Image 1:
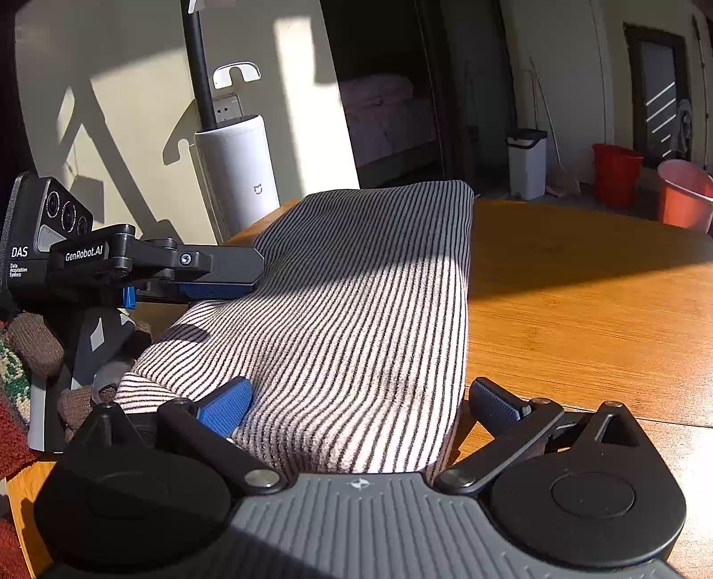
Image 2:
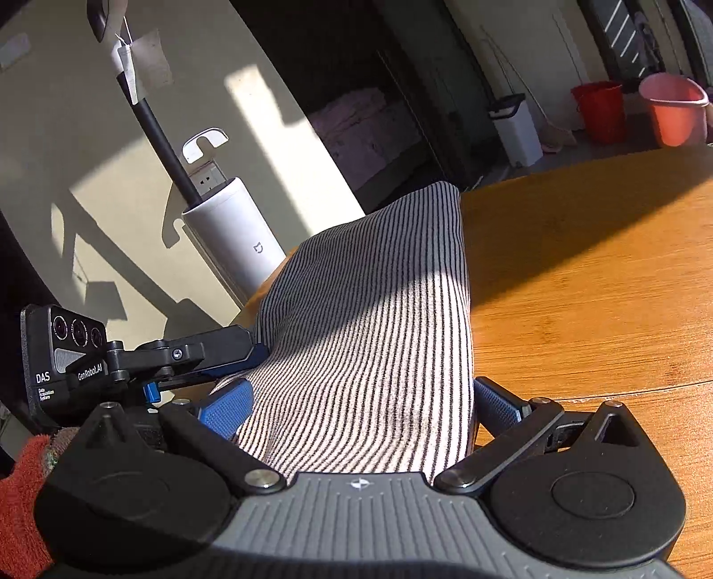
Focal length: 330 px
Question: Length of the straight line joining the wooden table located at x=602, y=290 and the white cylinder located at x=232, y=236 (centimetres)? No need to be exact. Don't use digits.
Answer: forty-three centimetres

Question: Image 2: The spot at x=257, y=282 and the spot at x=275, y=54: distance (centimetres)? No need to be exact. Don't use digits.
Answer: one hundred fifty centimetres

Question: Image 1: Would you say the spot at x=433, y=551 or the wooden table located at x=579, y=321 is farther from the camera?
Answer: the wooden table located at x=579, y=321

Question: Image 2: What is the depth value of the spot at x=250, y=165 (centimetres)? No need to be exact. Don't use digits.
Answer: sixty-nine centimetres

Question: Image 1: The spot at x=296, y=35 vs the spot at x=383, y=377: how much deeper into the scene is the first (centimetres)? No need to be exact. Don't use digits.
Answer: forty-six centimetres

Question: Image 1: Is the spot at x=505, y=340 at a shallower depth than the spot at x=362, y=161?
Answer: yes

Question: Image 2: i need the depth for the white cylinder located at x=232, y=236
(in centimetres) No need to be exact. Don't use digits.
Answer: forty-three centimetres

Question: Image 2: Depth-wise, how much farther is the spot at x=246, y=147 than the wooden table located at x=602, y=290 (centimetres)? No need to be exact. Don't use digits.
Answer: fifty-three centimetres

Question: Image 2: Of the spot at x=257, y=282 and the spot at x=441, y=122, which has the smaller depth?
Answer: the spot at x=257, y=282

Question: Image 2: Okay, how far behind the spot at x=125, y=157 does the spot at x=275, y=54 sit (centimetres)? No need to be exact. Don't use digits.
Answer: seventy-nine centimetres

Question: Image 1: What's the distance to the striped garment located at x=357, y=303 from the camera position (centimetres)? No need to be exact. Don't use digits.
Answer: seventeen centimetres

